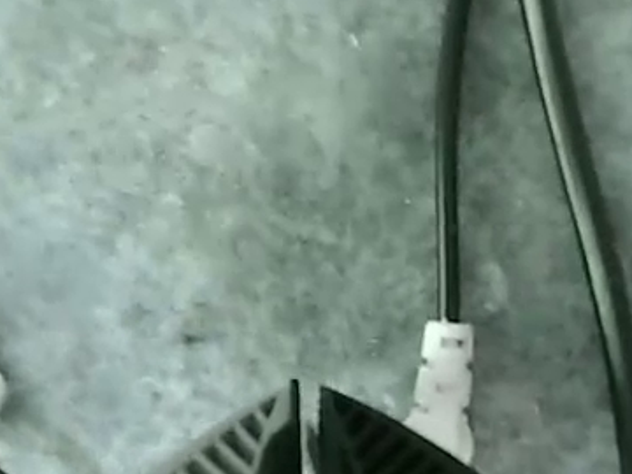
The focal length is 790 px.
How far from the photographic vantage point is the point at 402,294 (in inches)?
5.29

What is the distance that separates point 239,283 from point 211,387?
0.79 inches

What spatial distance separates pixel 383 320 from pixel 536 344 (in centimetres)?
2.6

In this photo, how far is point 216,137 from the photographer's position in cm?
14.1

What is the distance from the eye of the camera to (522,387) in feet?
0.429

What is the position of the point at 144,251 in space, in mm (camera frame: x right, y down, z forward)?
(-31, 3, 147)

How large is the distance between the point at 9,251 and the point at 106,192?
0.023 metres

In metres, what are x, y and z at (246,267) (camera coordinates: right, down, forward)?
(-0.012, 0.005, 0.142)

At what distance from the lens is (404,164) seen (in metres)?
0.132

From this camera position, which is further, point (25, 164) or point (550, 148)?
point (25, 164)

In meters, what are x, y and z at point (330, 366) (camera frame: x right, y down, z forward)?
(0.003, 0.023, 0.139)

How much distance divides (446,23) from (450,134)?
0.017m

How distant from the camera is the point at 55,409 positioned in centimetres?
15.5

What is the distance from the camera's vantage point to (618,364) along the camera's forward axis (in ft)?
0.408

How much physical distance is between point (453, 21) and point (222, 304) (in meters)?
0.063

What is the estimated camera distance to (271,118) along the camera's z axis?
0.452 feet

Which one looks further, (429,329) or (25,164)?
(25,164)

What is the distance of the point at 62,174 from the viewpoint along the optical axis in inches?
5.87

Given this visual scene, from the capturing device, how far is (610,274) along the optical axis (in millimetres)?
124

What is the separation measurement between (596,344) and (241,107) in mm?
72
